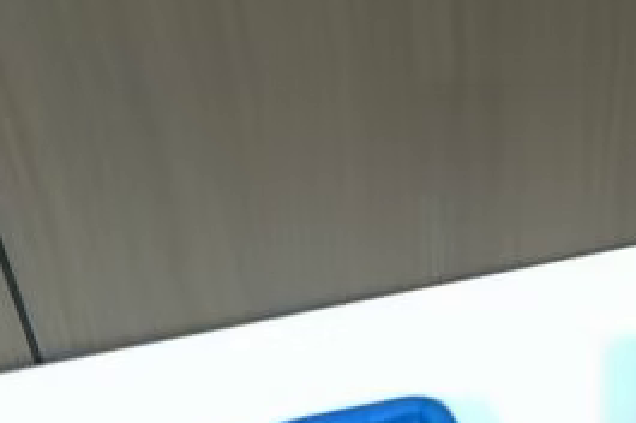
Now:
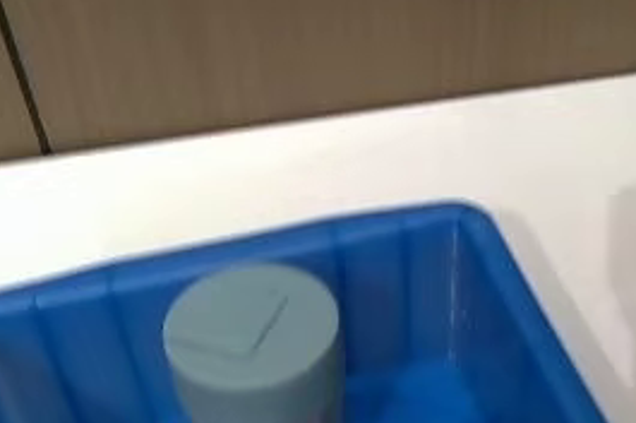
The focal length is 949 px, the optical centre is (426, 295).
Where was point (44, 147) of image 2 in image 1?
[35, 357]
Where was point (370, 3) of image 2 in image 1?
[334, 209]
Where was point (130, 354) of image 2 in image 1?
out of view
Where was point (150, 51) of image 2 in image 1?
[133, 263]
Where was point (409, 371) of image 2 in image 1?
out of view
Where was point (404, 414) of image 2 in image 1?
out of view
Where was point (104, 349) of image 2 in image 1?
out of view
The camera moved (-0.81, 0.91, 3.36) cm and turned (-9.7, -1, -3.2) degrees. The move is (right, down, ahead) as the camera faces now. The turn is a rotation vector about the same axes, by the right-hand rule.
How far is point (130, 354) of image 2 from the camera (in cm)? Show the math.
In image 1: out of view, so can't triangulate
Depth by eye ≈ 31.9 cm
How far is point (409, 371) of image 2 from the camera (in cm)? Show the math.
In image 1: out of view, so can't triangulate
Depth by eye ≈ 35.9 cm
